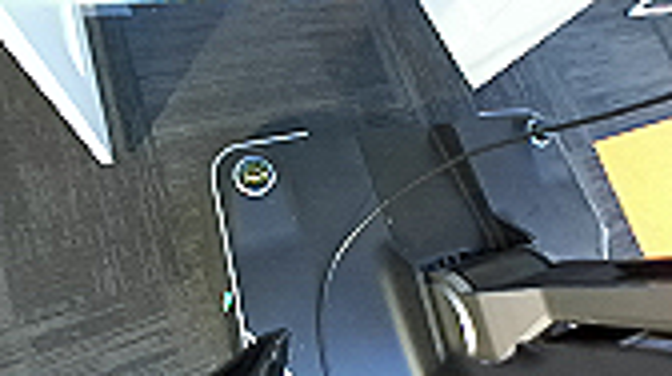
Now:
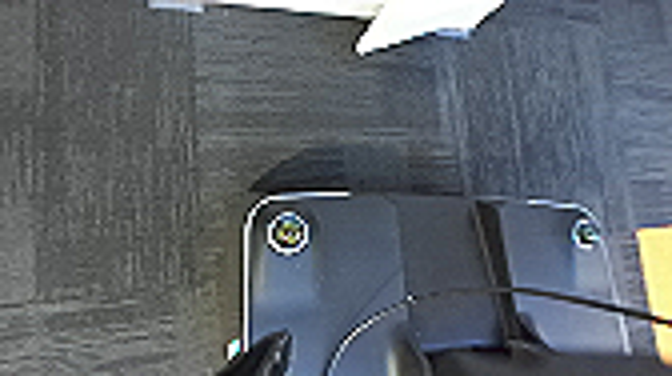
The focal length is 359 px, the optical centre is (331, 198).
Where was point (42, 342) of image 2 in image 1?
[31, 366]
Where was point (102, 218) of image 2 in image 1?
[69, 228]
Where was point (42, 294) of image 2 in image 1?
[21, 317]
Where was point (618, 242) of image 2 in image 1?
[579, 157]
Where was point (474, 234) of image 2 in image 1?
[438, 154]
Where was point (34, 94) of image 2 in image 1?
out of view
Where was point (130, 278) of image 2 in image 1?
[112, 282]
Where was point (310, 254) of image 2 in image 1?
[280, 191]
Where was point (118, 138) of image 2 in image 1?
[70, 148]
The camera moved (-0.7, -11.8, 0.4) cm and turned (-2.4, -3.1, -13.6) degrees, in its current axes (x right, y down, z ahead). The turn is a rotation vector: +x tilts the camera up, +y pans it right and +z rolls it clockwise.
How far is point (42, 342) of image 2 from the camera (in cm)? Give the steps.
Match in image 1: (31, 366)
Lens distortion: small
With the camera's turn undone = (31, 366) rotated by (2.4, 3.1, 13.6) degrees = (39, 273)
Parallax in y = 273 - 342 = -69 px
Pixels from centre = 273 - 198 = 75 px
Depth = (focal length × move down - pixels from centre × move ahead) / parallax = (359 × (-11.8) - 75 × 0.4) / (-69) = (-4236.2 - 30) / (-69) = -4266.2 / (-69) = 61.8 cm
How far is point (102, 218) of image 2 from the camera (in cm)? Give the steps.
Match in image 1: (69, 228)
Lens distortion: small
With the camera's turn undone = (69, 228) rotated by (2.4, 3.1, 13.6) degrees = (99, 154)
Parallax in y = 154 - 218 = -64 px
Pixels from centre = 154 - 198 = -44 px
Depth = (focal length × move down - pixels from centre × move ahead) / parallax = (359 × (-11.8) - (-44) × 0.4) / (-64) = (-4236.2 - (-17.6)) / (-64) = -4218.6 / (-64) = 65.9 cm
